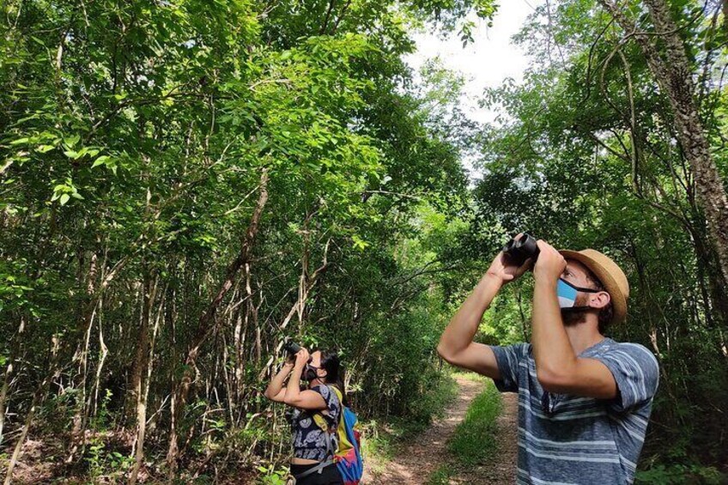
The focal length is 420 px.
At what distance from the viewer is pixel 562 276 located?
1396mm

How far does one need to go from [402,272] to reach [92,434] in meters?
7.30

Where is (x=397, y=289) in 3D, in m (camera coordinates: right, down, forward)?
(0.83, 1.19, 10.52)

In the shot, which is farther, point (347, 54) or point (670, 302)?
point (670, 302)

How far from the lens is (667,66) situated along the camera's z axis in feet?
11.0

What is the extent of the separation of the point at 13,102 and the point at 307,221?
3635 mm

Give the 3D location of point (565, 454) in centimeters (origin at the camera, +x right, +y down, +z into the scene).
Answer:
(59, 62, 123)

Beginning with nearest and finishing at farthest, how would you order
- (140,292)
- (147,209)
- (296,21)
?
(147,209) < (296,21) < (140,292)

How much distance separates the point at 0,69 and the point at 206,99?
1.19m

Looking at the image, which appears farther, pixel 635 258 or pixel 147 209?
pixel 635 258

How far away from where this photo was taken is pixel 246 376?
6.68 meters

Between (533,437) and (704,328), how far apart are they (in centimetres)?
675

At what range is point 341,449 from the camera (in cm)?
327

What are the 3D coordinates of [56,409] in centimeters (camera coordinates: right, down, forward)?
(-429, 232, 582)

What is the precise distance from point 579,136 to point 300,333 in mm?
5669

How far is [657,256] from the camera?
6355 mm

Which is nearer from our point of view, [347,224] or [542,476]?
[542,476]

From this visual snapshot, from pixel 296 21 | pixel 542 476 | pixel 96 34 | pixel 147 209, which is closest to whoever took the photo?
pixel 542 476

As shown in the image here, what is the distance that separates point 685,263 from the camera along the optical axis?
6.45 m

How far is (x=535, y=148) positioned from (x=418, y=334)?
6.23m

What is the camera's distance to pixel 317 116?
3930 mm

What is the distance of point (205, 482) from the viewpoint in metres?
5.52

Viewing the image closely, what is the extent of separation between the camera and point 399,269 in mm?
10844
